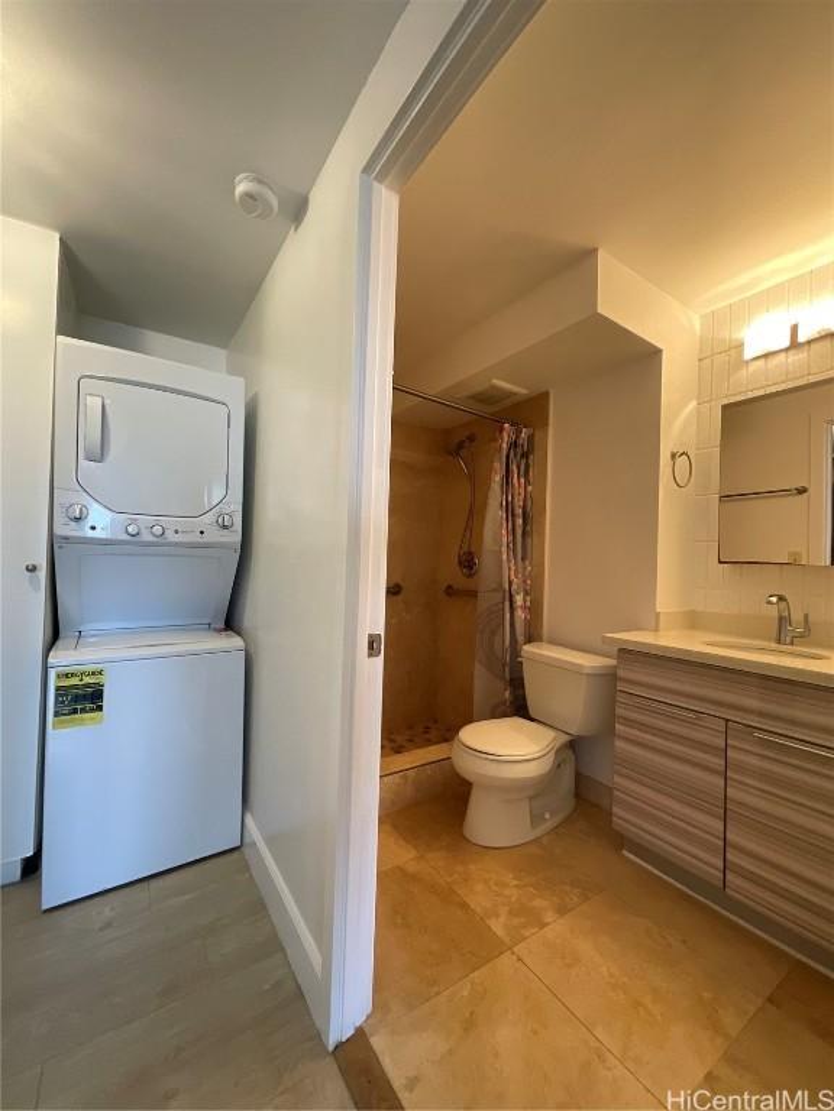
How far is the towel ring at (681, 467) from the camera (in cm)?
192.0
